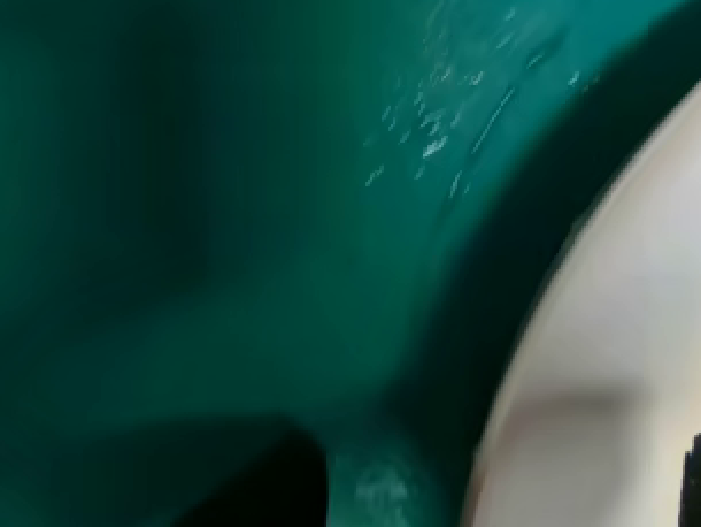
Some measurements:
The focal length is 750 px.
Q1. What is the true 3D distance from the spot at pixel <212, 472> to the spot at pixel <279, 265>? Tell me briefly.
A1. Roughly 1.1 inches in a straight line.

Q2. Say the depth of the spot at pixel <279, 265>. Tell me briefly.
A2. Maybe 4.0 inches.

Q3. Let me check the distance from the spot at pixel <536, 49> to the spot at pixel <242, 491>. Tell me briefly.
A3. Best guess: 2.5 inches.

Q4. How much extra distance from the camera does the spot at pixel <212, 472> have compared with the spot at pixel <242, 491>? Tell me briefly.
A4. About 1.0 inches further away.

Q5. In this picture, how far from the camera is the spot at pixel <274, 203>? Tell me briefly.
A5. Its depth is about 3.9 inches.

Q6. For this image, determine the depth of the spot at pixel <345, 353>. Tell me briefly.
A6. Approximately 4.1 inches.

